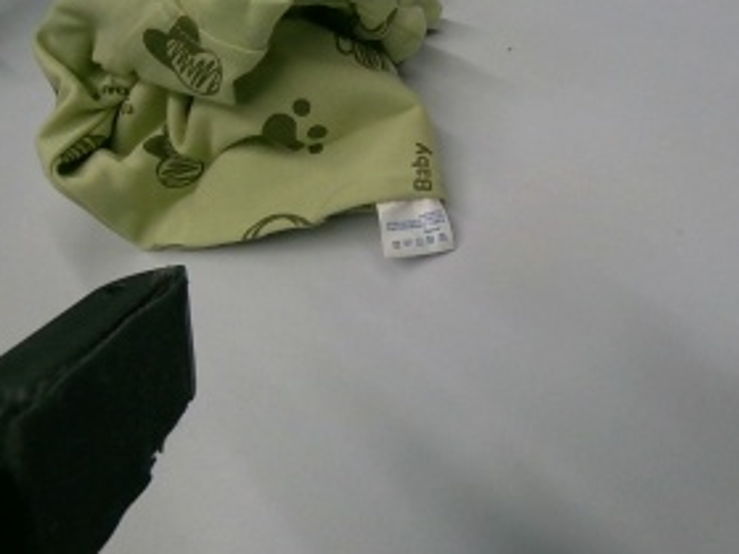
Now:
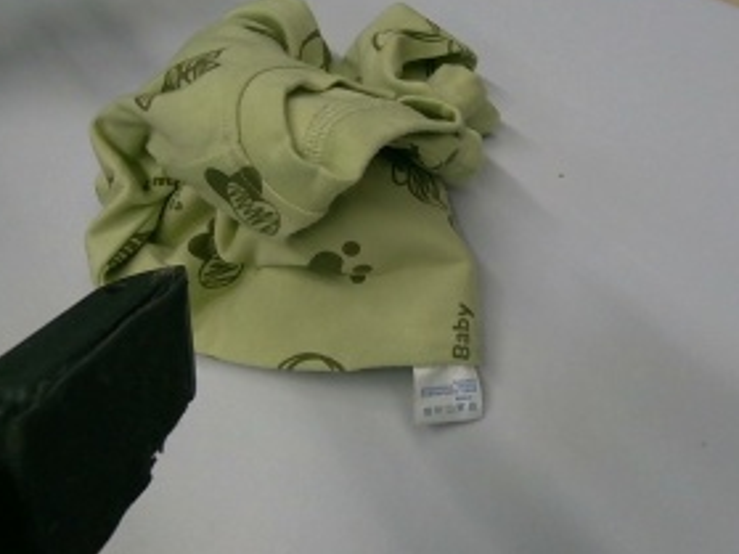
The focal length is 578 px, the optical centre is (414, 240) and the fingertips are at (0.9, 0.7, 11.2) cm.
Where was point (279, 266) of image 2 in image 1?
[235, 144]
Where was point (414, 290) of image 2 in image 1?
[370, 141]
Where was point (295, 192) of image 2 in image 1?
[231, 31]
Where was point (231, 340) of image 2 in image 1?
[195, 227]
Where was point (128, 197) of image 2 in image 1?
[76, 100]
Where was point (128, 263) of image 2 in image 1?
[83, 162]
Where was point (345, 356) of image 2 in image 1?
[308, 209]
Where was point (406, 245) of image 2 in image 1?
[356, 97]
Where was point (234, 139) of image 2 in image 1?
out of view
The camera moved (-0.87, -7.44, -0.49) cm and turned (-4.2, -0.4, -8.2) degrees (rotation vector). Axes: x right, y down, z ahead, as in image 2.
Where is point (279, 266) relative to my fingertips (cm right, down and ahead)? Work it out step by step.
In image 1: (235, 144)
Lens distortion: small
Corrected for the turn = (235, 144) rotated by (4.2, 0.4, 8.2) degrees = (255, 75)
Parallax in y = 75 - 266 = -191 px
Pixels from centre = 75 - 240 = -165 px
Depth = (focal length * move down - pixels from centre * move ahead) / parallax = (578 * (-7.44) - (-165) * (-0.49)) / (-191) = (-4300.32 - 80.85) / (-191) = -4381.17 / (-191) = 22.9 cm
Right of the camera = (x - centre x) * depth / focal length = (279 - 414) * 22.9 / 578 = -5.3 cm
Down from the camera = (y - centre y) * depth / focal length = (266 - 240) * 22.9 / 578 = 1.0 cm
From the fingertips = (right, down, depth) - fingertips = (-5.3, 1.0, 22.9) - (0.9, 0.7, 11.2) = (-6.2, 0.3, 11.7) cm
Is that point where the fingertips would close? no
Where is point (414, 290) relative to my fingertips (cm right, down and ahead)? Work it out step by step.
In image 1: (370, 141)
Lens distortion: small
Corrected for the turn = (370, 141) rotated by (4.2, 0.4, 8.2) degrees = (391, 92)
Parallax in y = 92 - 290 = -198 px
Pixels from centre = 92 - 240 = -148 px
Depth = (focal length * move down - pixels from centre * move ahead) / parallax = (578 * (-7.44) - (-148) * (-0.49)) / (-198) = (-4300.32 - 72.52) / (-198) = -4372.84 / (-198) = 22.1 cm
Right of the camera = (x - centre x) * depth / focal length = (414 - 414) * 22.1 / 578 = 0.0 cm
Down from the camera = (y - centre y) * depth / focal length = (290 - 240) * 22.1 / 578 = 1.9 cm
From the fingertips = (right, down, depth) - fingertips = (0.0, 1.9, 22.1) - (0.9, 0.7, 11.2) = (-0.9, 1.2, 10.9) cm
Is that point where the fingertips would close? no
